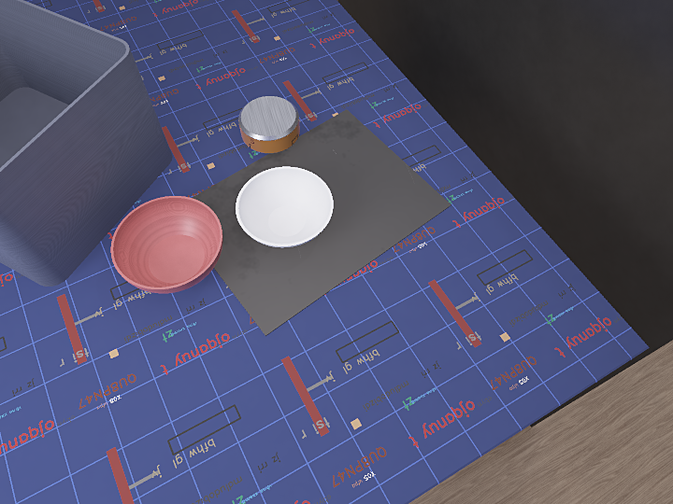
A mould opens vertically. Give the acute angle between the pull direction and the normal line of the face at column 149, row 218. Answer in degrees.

61 degrees.

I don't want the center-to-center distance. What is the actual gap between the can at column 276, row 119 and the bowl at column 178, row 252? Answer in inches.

5 inches.

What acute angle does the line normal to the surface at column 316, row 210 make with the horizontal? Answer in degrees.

48 degrees.

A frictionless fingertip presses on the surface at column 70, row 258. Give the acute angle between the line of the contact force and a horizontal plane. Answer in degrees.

0 degrees.

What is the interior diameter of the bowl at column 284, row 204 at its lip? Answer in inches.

4 inches.

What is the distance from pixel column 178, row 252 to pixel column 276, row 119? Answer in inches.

9 inches.

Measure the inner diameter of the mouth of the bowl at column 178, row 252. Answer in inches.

5 inches.

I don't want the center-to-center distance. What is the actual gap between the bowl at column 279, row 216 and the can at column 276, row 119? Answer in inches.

2 inches.

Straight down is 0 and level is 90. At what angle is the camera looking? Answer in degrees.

30 degrees.

